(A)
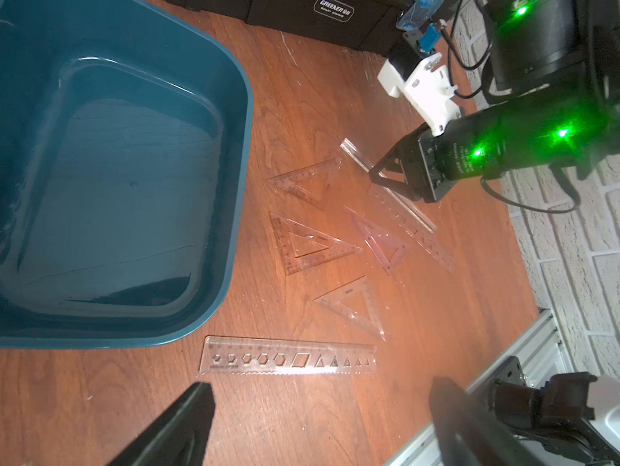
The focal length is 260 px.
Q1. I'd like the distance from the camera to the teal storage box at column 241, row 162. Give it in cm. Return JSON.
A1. {"result_cm": 22.9}

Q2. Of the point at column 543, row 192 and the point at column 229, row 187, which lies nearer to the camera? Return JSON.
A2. {"result": "point at column 229, row 187"}

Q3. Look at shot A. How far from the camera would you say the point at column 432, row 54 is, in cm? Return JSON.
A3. {"result_cm": 24.6}

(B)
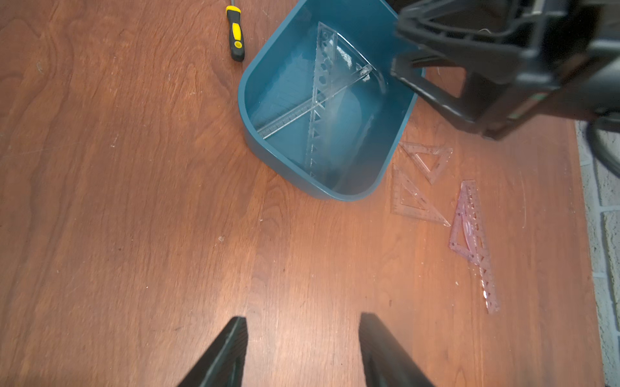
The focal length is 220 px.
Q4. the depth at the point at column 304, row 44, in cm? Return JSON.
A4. {"result_cm": 29.2}

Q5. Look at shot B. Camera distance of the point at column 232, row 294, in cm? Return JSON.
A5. {"result_cm": 22.6}

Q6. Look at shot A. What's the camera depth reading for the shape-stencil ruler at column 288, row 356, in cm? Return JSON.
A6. {"result_cm": 28.1}

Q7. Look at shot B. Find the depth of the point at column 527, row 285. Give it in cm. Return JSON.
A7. {"result_cm": 39.7}

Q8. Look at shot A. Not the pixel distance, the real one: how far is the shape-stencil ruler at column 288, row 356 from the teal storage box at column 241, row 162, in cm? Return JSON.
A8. {"result_cm": 19.2}

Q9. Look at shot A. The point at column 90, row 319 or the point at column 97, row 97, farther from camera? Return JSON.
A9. {"result": "point at column 97, row 97"}

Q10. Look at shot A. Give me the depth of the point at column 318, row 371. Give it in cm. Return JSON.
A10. {"result_cm": 29.3}

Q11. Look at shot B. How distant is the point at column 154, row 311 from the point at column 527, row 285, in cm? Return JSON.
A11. {"result_cm": 58.5}

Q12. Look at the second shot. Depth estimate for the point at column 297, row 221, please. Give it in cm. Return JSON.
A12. {"result_cm": 26.2}

